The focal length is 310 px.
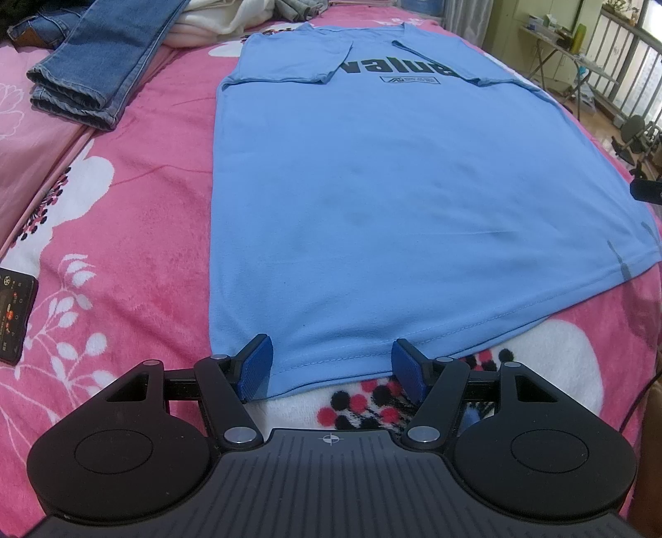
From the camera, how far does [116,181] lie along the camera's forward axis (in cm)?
20.7

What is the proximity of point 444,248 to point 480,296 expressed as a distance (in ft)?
0.121

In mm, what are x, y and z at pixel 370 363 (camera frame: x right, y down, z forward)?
(20, 44, 145)

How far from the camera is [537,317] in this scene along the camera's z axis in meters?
0.157

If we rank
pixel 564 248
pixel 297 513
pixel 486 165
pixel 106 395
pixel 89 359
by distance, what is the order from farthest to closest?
1. pixel 486 165
2. pixel 564 248
3. pixel 89 359
4. pixel 106 395
5. pixel 297 513

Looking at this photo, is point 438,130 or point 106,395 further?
point 438,130

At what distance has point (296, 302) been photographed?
158mm

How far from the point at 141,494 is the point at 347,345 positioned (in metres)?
0.119

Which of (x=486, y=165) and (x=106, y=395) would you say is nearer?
(x=106, y=395)

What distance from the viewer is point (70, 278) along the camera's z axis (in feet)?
0.490

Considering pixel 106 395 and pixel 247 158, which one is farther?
pixel 247 158

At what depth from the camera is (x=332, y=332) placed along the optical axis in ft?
0.496

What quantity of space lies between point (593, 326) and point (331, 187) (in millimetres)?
213

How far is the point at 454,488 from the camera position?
4.5cm

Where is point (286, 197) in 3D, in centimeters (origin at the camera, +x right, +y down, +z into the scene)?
(-2.9, -4.9, 19.7)

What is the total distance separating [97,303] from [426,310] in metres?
0.190

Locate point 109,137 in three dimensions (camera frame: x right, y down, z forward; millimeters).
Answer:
(-237, -145, 244)

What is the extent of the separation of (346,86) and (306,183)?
17.3 centimetres

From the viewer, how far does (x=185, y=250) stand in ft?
0.565

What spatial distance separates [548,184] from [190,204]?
301 mm

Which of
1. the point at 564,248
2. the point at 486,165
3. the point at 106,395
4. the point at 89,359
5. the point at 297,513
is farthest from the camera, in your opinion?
the point at 486,165

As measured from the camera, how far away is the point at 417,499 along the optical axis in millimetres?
44

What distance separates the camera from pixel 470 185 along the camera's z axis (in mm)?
213
